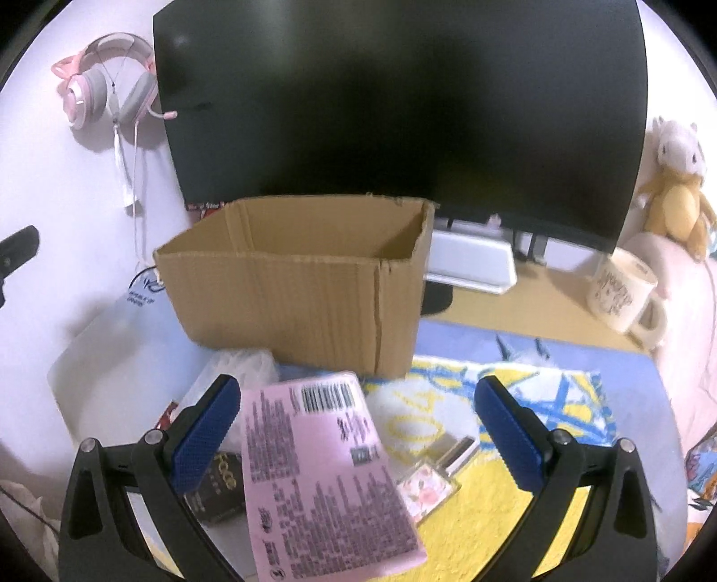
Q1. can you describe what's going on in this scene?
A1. it's a cluttered desk with a big dark monitor at the back and an open cardboard box in front of it. a pink packet covered in printed text lies between the gripper's fingers, with a small bottle and a yellow, blue and white cloth nearby. there's also a white mug and a plush toy over on the right.

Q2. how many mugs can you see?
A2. just one

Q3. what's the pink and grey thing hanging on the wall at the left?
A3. a headset with a mic

Q4. When you look at this picture and think about how far things are from the camera, which would you say is nearer, pixel 268,389 or the cardboard box near 296,287? Use a full sentence.
A4. In this photo, of pixel 268,389 and the cardboard box near 296,287, the one closer to the camera is pixel 268,389.

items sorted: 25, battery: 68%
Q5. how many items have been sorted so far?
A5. 25 items

